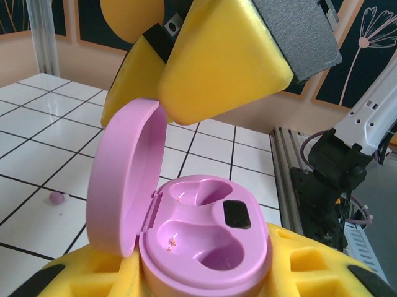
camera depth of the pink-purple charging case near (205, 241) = 7 cm
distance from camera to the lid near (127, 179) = 6 cm
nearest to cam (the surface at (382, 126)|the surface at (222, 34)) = the surface at (222, 34)
